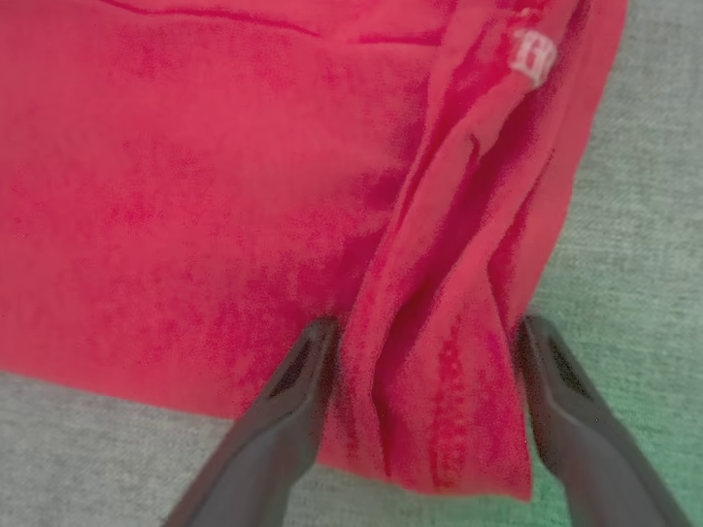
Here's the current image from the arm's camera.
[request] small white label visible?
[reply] yes
